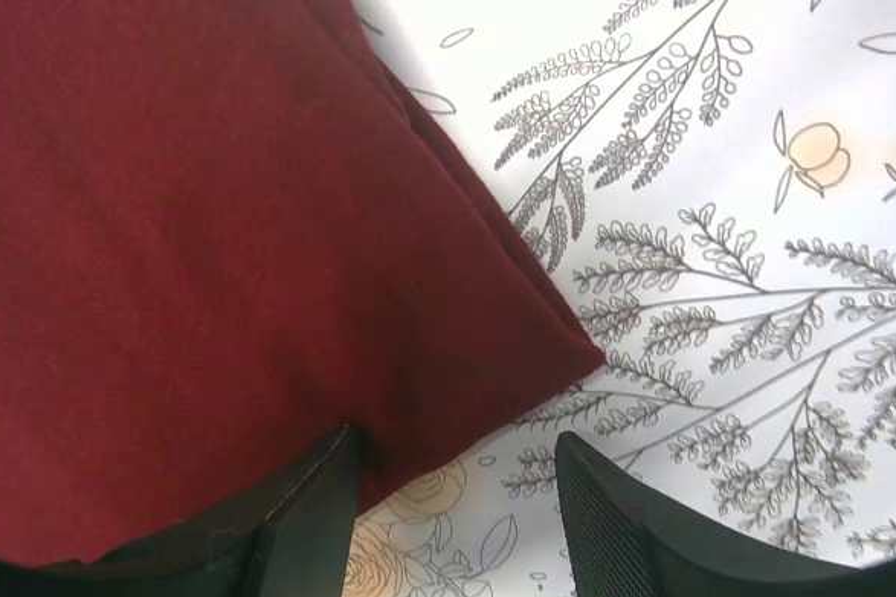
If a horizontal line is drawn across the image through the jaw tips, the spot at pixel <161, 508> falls below it.
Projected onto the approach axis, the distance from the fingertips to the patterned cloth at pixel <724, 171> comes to 30 millimetres.
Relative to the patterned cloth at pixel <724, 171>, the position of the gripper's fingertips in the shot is lower.
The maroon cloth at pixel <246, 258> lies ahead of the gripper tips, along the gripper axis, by 19 millimetres.
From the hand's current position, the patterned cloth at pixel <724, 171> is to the right.
